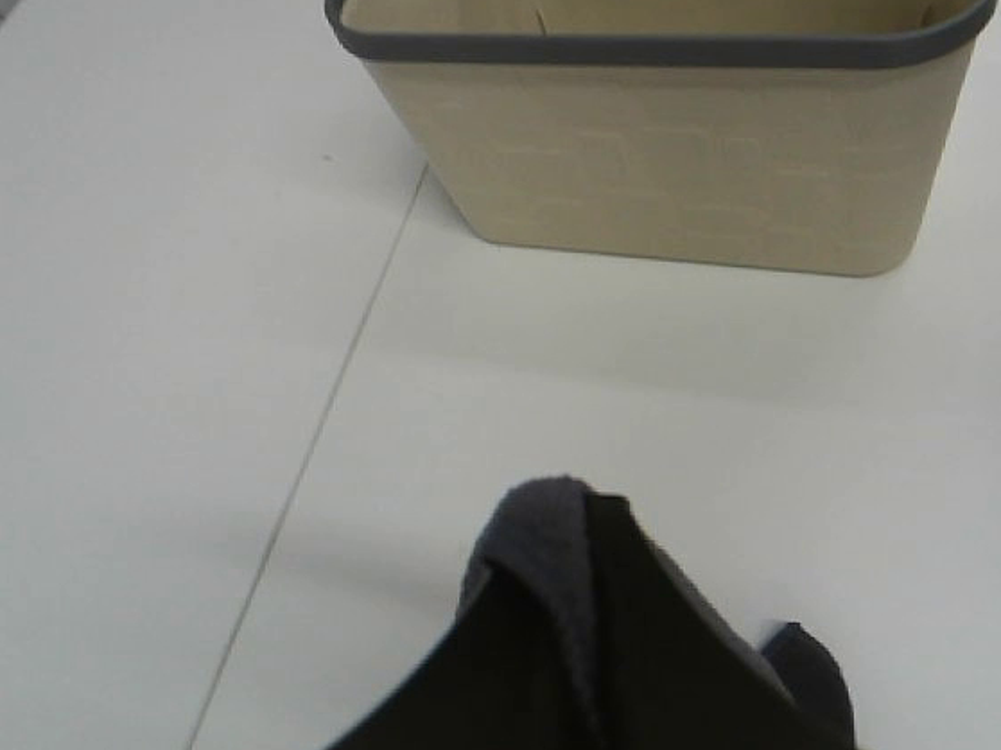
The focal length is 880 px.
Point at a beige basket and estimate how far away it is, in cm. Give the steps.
Position in the image: (718, 99)
Edges: (393, 105), (953, 105)
Size in pixels = 953 - 393 = 560 px
Physical size ~ 30.9 cm
Distance from the camera = focal length * physical size / size in pixels = 880 * 30.9 / 560 = 48.6 cm
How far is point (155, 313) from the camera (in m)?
0.702
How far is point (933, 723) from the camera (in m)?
0.430
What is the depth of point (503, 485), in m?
0.552
